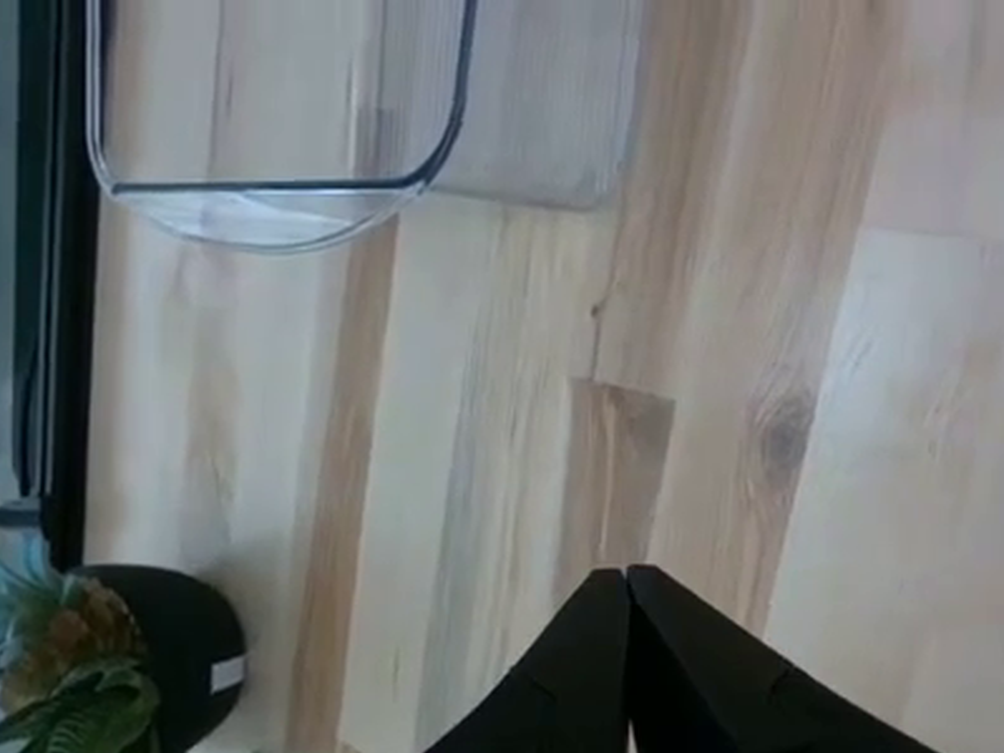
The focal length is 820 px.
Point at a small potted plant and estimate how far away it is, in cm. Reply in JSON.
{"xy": [114, 638], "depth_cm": 34.0}
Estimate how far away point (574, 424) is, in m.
0.28
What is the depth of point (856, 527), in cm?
23.4
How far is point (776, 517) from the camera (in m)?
0.25
